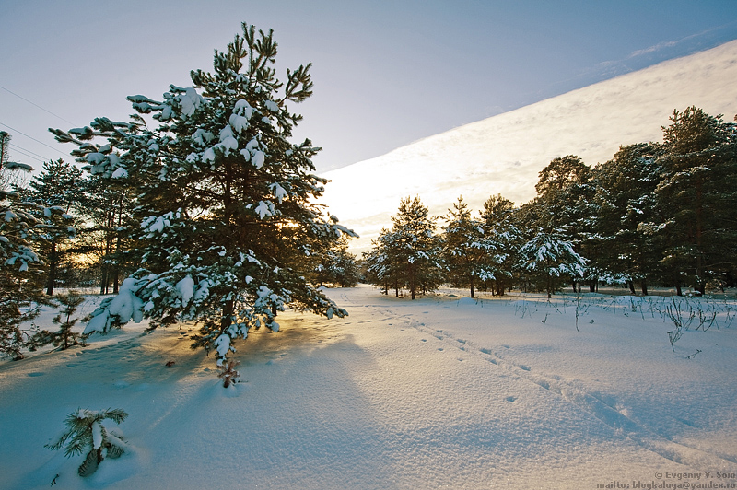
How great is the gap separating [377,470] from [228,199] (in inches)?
238

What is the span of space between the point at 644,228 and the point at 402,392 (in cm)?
2357

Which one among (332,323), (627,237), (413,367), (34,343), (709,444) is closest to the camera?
(709,444)

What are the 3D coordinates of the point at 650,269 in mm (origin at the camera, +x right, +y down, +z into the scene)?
(21735, 1879, 20016)

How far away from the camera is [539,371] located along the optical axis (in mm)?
3871

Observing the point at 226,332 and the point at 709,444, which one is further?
the point at 226,332

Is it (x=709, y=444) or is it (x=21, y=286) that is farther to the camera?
(x=21, y=286)

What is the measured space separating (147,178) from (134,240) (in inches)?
61.2

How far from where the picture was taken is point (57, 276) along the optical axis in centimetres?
2333

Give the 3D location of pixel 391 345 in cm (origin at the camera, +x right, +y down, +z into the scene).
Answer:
(49, 220, 566)

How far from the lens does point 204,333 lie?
5.25 metres

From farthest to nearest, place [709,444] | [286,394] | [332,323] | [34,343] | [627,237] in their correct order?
[627,237]
[332,323]
[34,343]
[286,394]
[709,444]

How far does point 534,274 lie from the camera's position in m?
17.5

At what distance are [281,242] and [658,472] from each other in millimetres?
6471

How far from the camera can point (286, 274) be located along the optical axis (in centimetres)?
557

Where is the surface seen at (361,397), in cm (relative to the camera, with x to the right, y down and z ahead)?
(-9, 198, 338)

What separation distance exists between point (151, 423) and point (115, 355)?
12.2ft

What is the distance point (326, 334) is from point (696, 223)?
24976mm

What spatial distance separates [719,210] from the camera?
53.3ft

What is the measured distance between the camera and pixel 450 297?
19.1m

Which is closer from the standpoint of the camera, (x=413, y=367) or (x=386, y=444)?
(x=386, y=444)

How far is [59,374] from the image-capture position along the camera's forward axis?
438 cm

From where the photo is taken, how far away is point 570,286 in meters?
31.8
